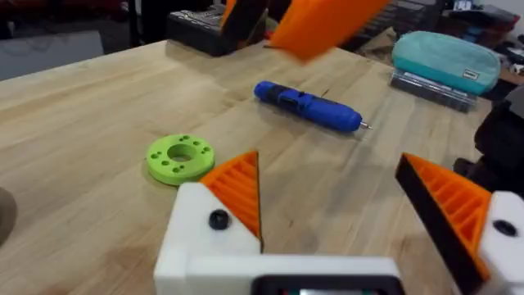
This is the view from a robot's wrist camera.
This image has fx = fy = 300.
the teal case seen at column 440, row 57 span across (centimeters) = 11.2
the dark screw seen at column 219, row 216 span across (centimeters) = 1.0
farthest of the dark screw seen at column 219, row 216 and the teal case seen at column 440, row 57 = teal case
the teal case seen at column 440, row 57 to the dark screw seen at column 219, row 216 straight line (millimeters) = 765
